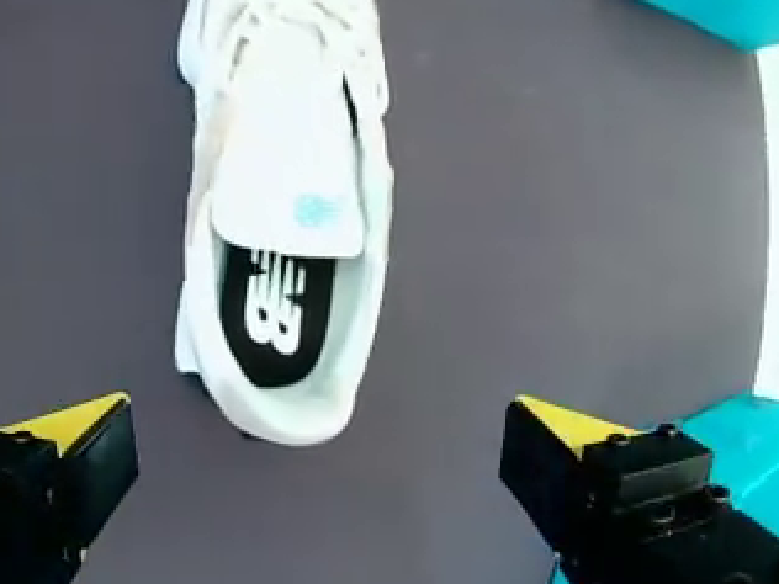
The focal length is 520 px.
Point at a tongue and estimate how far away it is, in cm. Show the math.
Position in the image: (284, 188)
Opposite edges: (288, 28), (288, 255)
Apparent size = 255 - 28 = 227 px
Physical size ~ 9.5 cm
Depth = focal length * physical size / apparent size = 520 * 9.5 / 227 = 21.8 cm
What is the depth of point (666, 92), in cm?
39.5
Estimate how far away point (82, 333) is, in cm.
27.2
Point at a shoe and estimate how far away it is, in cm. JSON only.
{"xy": [279, 35], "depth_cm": 20.9}
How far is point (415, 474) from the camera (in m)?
0.326
